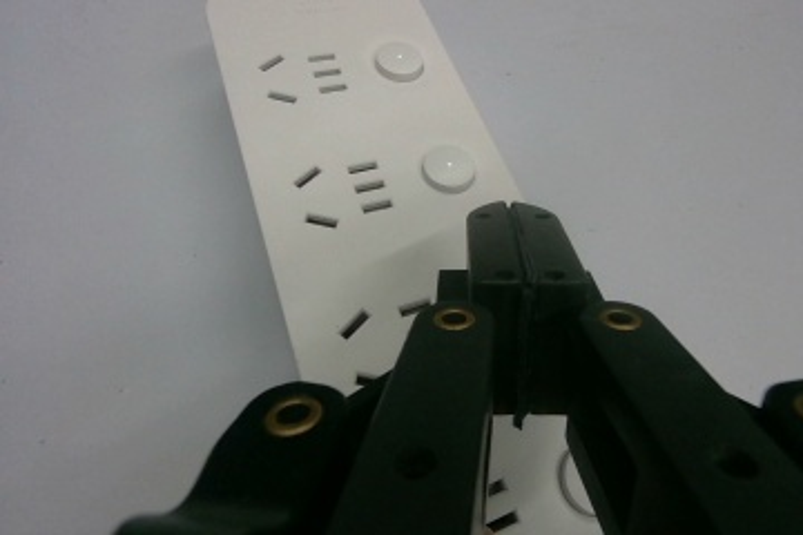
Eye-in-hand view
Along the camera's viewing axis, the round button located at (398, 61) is 14 cm out.
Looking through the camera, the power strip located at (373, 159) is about 13 cm away.
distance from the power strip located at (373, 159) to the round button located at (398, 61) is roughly 4 cm
